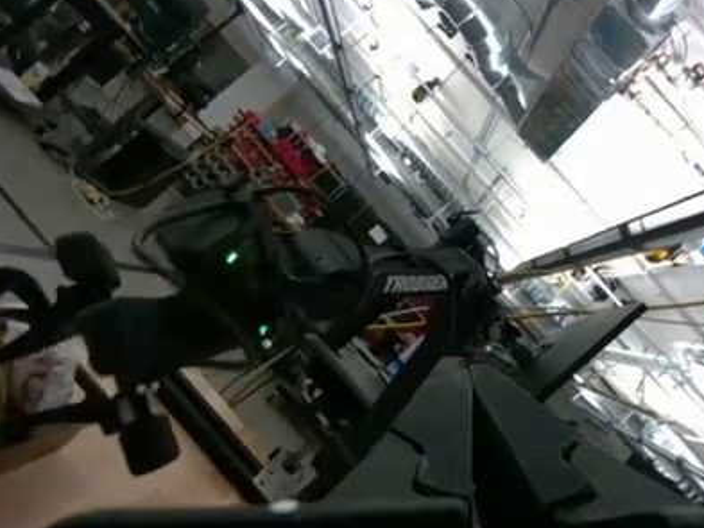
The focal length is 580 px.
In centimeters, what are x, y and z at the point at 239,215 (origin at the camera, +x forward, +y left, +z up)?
(40.5, 7.5, 3.2)

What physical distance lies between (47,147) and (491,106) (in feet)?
9.324

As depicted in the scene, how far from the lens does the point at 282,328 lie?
1.443ft

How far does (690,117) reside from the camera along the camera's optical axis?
2.540m

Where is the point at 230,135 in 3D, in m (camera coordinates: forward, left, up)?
(4.204, 0.832, 0.895)

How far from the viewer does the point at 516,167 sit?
13.462ft

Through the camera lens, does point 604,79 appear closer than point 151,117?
Yes

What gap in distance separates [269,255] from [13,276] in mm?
355

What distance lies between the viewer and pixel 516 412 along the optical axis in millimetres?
79

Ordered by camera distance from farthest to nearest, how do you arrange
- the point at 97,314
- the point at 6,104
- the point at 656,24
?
the point at 6,104
the point at 656,24
the point at 97,314

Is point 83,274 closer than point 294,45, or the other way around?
point 83,274

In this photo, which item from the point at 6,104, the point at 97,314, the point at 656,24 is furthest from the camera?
the point at 6,104

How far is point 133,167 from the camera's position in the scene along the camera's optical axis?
3.762 metres

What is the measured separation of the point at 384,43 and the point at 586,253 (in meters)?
2.153

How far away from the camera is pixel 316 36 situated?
4285 mm

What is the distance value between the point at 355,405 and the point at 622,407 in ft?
11.665

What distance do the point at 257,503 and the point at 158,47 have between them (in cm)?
345.5

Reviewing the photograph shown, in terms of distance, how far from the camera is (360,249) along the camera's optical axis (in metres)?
0.474

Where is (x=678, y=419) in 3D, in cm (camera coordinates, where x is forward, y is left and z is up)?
(375.6, -226.8, -108.5)

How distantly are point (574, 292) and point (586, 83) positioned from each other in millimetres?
1652

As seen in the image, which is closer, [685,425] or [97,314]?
[97,314]

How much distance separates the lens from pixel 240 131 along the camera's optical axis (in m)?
4.218

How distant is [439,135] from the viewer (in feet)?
14.008
